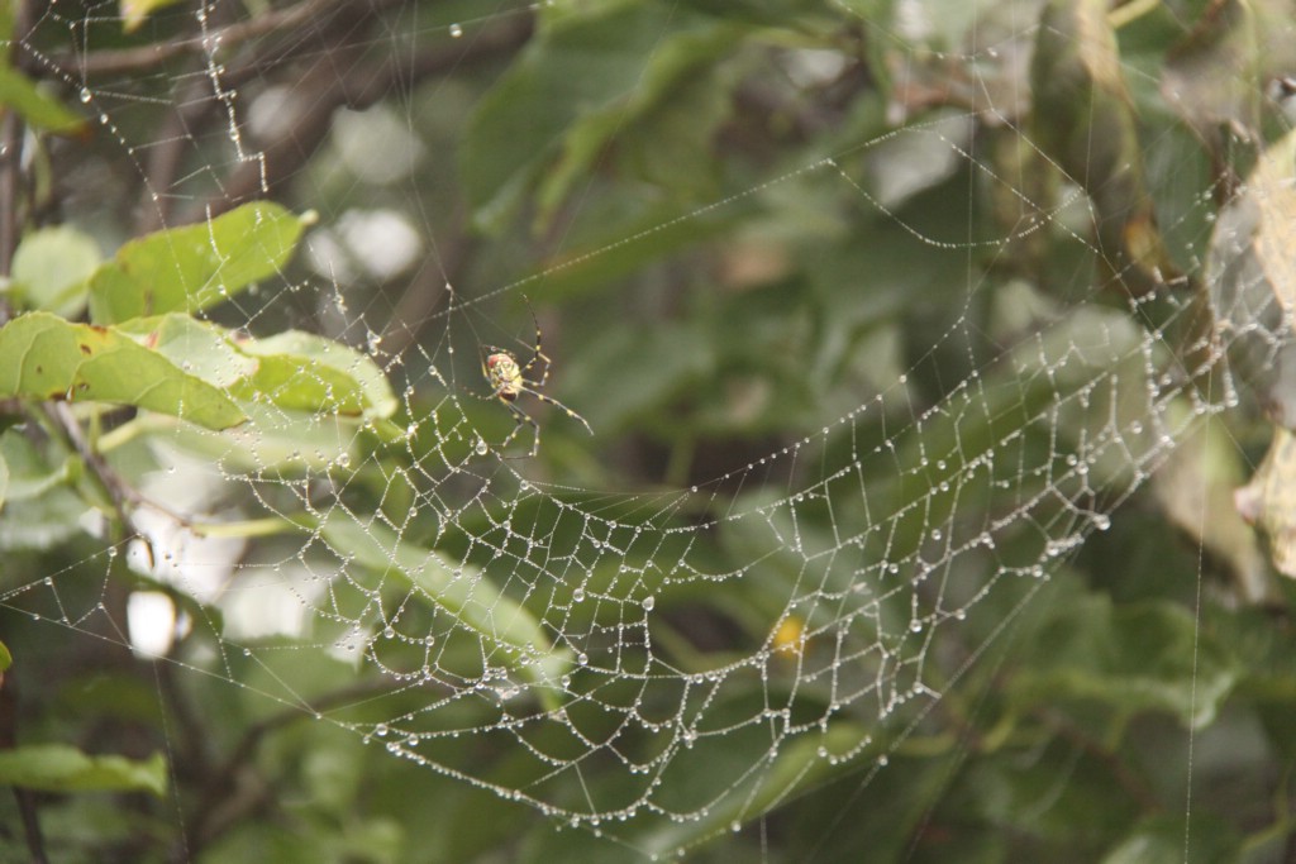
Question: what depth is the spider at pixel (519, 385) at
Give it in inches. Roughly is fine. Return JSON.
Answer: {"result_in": 15}

